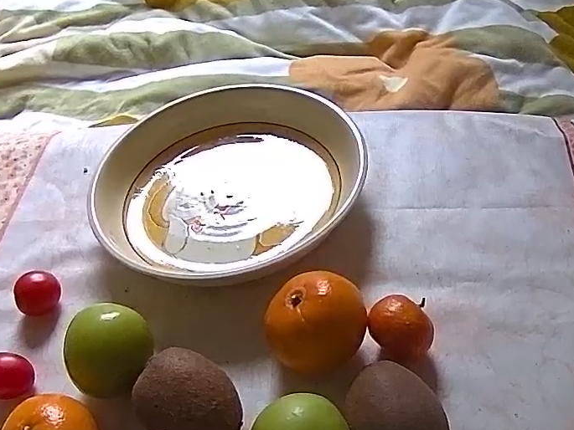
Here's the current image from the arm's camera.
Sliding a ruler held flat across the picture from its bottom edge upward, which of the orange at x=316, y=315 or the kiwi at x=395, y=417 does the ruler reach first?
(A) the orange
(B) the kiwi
B
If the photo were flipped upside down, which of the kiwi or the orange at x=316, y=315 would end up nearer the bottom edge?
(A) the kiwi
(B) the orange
B
